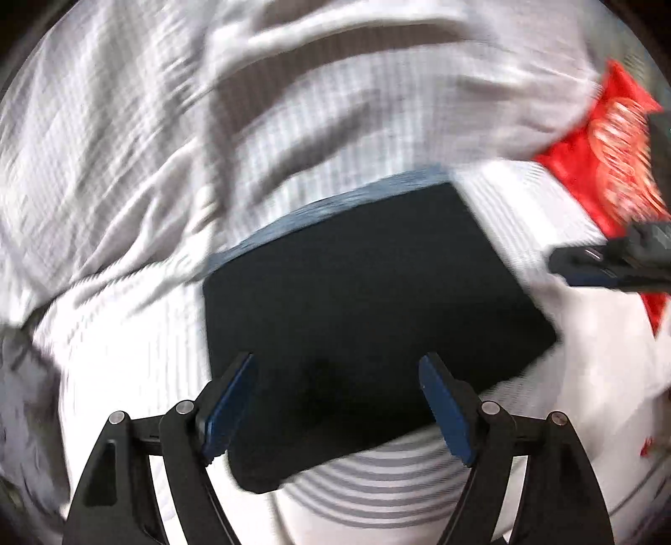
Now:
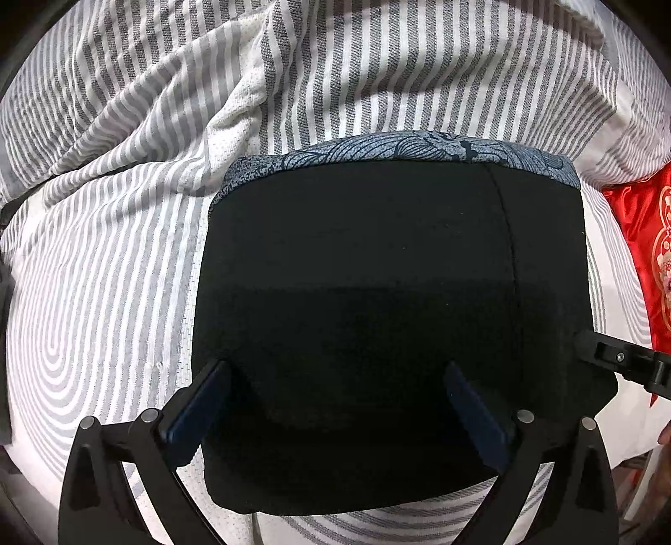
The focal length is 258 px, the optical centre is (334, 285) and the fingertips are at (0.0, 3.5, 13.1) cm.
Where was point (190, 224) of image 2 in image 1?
[192, 304]
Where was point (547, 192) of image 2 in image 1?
[417, 202]
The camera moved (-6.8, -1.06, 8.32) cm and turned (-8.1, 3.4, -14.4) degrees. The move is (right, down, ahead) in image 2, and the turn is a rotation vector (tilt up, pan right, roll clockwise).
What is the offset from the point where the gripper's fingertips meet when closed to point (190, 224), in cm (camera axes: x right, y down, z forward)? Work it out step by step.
Same point in image 1: (192, 304)
Lens distortion: too large to triangulate
Depth ≈ 17.1 cm
Right of the camera ≈ -11.0 cm
Down from the camera ≈ -4.6 cm
From the fingertips = (right, down, depth) - fingertips = (-11.0, -4.6, 17.1) - (0.0, 3.5, 13.1) = (-11.0, -8.1, 4.0) cm
Between the fingers? no
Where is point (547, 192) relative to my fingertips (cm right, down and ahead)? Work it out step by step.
Same point in image 1: (417, 202)
Lens distortion: too large to triangulate
Depth ≈ 14.4 cm
Right of the camera ≈ 17.1 cm
Down from the camera ≈ -7.5 cm
From the fingertips = (right, down, depth) - fingertips = (17.1, -7.5, 14.4) - (0.0, 3.5, 13.1) = (17.1, -11.0, 1.3) cm
Between the fingers? no
